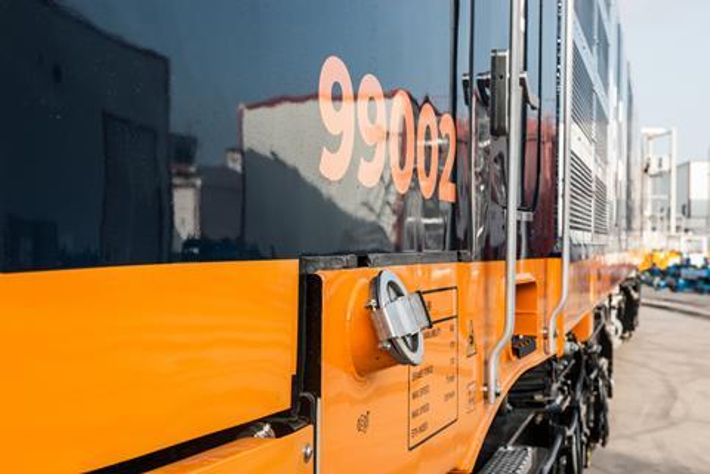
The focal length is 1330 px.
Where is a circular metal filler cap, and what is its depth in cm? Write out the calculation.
Location: (398, 319)
Edges: (383, 270), (414, 365)
Span in the image = √((414 - 383)² + (365 - 270)²) = 100 px
Actual span ≈ 17.4 cm
Distance from the camera = focal length · actual span / span in the image = 1330 · 17.4 / 100 = 231.4 cm
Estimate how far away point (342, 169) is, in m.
2.299
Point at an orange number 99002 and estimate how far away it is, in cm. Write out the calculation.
Location: (382, 135)
Edges: (318, 89), (454, 185)
Span in the image = √((454 - 318)² + (185 - 89)²) = 166 px
Actual span ≈ 30.1 cm
Distance from the camera = focal length · actual span / span in the image = 1330 · 30.1 / 166 = 241.2 cm
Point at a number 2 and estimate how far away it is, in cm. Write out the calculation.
Location: (450, 160)
Edges: (447, 202), (448, 114)
Span in the image = √((448 - 447)² + (202 - 114)²) = 88 px
Actual span ≈ 18.7 cm
Distance from the camera = focal length · actual span / span in the image = 1330 · 18.7 / 88 = 282.6 cm
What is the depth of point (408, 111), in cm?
257.0
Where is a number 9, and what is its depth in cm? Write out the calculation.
Location: (336, 117)
Edges: (335, 57), (337, 179)
Span in the image = √((337 - 335)² + (179 - 57)²) = 122 px
Actual span ≈ 20.9 cm
Distance from the camera = focal length · actual span / span in the image = 1330 · 20.9 / 122 = 227.8 cm
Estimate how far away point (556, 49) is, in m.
4.283
